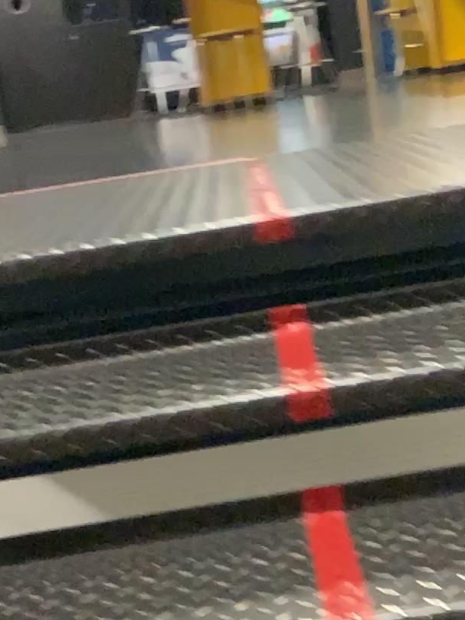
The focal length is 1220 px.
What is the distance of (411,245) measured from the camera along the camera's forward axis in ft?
6.03

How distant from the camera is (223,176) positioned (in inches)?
96.4

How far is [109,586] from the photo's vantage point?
4.53 ft

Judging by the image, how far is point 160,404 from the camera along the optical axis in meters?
1.50

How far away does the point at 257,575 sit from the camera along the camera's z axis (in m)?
1.34

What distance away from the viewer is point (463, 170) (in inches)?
75.9

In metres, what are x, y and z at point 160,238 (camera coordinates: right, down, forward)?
(-0.10, -0.10, 1.72)

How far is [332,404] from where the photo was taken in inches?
58.2

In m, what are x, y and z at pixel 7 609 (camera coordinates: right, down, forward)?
(-0.26, 0.34, 1.37)

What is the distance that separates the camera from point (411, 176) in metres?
1.99

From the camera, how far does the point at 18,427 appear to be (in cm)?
150
